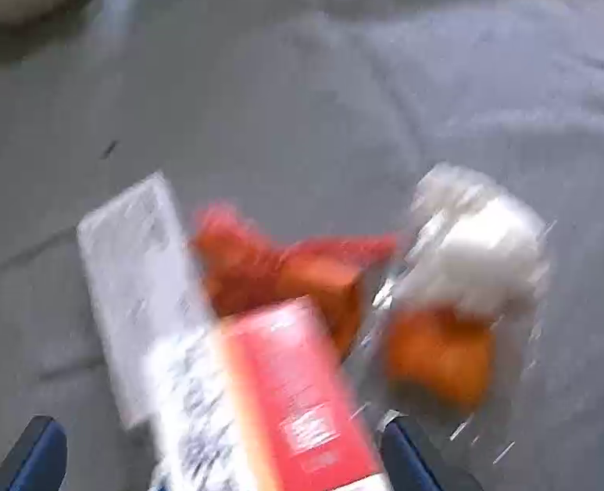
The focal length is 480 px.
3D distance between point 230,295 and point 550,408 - 0.14 m
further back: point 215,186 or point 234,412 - Point 215,186
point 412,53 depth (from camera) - 0.24 m
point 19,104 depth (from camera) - 0.27 m
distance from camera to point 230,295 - 0.18 m
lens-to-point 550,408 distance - 0.17 m
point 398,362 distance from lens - 0.15 m
